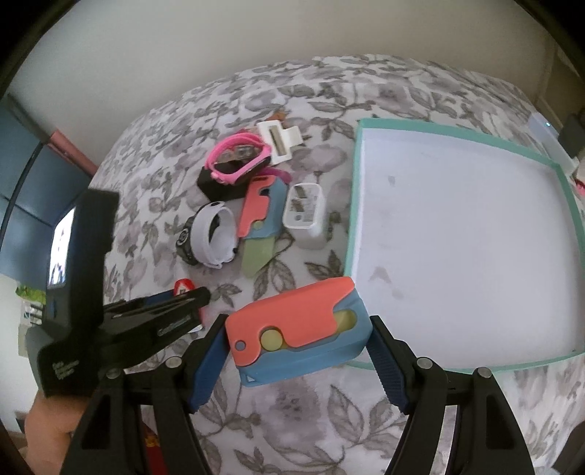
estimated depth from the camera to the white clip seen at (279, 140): 22.7 cm
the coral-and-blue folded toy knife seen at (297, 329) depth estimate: 10.1 cm
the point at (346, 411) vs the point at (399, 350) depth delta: 6.5 cm
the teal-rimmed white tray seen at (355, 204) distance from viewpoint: 17.6 cm
